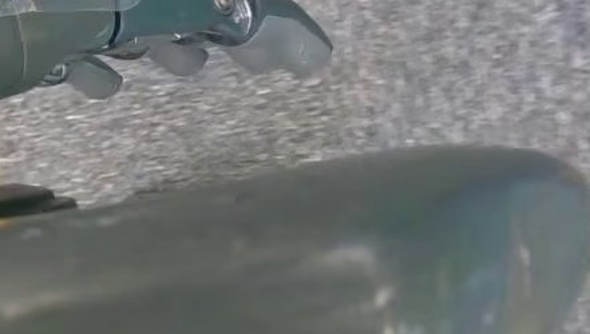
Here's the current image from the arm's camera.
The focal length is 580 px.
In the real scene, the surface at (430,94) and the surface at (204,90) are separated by 17 centimetres, point to point.
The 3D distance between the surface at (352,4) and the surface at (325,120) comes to 8 centimetres.
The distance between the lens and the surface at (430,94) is 42 centimetres.
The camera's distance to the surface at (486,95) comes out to 41 centimetres.
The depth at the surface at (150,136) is 47 centimetres.
